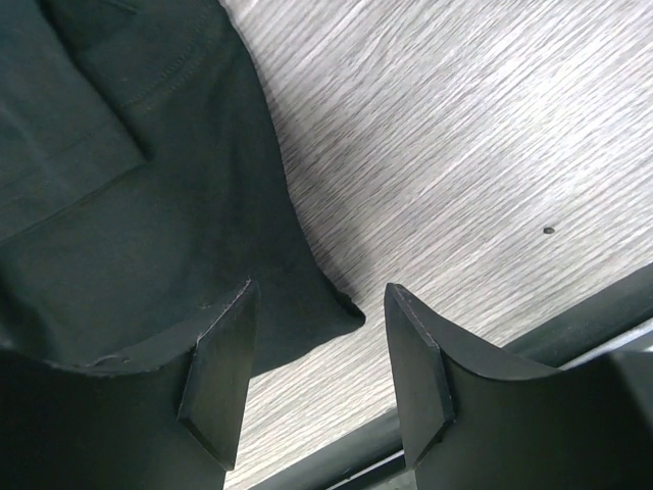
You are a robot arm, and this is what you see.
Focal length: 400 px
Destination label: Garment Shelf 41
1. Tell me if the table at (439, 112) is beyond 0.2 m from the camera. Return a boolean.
False
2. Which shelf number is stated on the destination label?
The destination label states shelf number 41.
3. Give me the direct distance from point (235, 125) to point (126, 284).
0.10 m
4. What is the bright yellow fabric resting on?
The fabric is dark, not yellow; it rests on a streaked, light grey surface.
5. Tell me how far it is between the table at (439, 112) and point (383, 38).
0.03 m
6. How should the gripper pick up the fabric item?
It should pinch a loose edge or corner of the fabric between its fingers and lift gently.
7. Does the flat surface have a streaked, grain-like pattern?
Yes, the surface shows fine streaks resembling wood grain.
